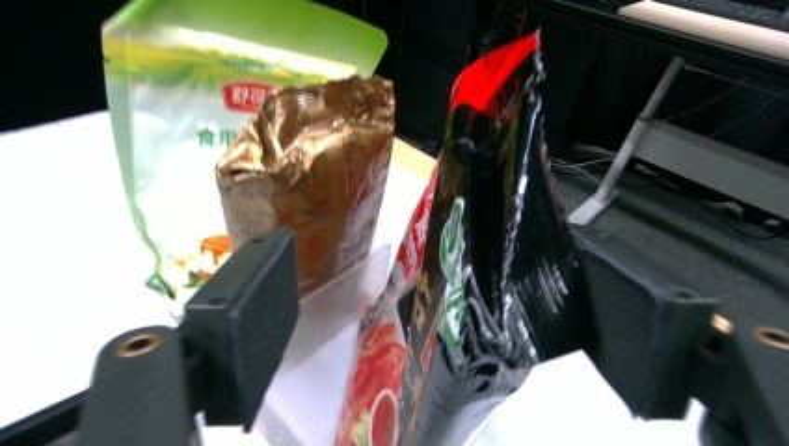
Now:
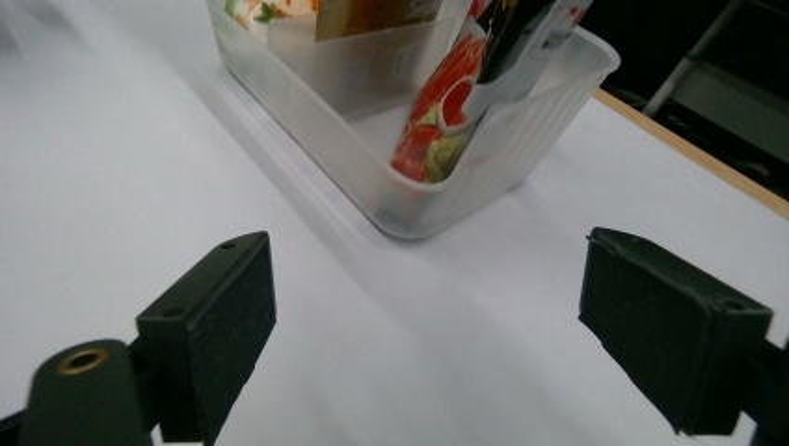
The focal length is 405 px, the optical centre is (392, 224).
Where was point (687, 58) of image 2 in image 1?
[640, 120]
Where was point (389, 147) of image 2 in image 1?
[338, 390]
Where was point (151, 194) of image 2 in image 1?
out of view
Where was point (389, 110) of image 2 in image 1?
[337, 334]
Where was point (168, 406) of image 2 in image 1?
on the gripper
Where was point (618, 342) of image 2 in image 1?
on the gripper
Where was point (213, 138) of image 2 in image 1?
hidden
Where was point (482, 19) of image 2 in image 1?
[404, 313]
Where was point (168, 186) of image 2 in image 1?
out of view
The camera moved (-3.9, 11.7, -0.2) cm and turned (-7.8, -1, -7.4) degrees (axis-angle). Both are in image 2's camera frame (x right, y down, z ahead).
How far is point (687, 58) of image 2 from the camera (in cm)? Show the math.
Same point in image 1: (640, 120)
Lens distortion: small
With the camera's turn undone = (640, 120) rotated by (7.8, 1, 7.4) degrees = (676, 93)
Shift in y = 93 − 58 = 35 px
Pixels from centre = 93 − 224 = -131 px
Depth = (focal length × move down − pixels from centre × move ahead) / shift = (405 × 11.7 − (-131) × (-0.2)) / 35 = (4738.5 − 26.2) / 35 = 4712.3 / 35 = 134.6 cm
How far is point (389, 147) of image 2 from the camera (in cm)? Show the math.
Same point in image 1: (338, 390)
Lens distortion: small
With the camera's turn undone = (338, 390) rotated by (7.8, 1, 7.4) degrees = (331, 321)
Shift in y = 321 − 147 = 174 px
Pixels from centre = 321 − 224 = 97 px
Depth = (focal length × move down − pixels from centre × move ahead) / shift = (405 × 11.7 − 97 × (-0.2)) / 174 = (4738.5 − (-19.4)) / 174 = 4757.9 / 174 = 27.3 cm
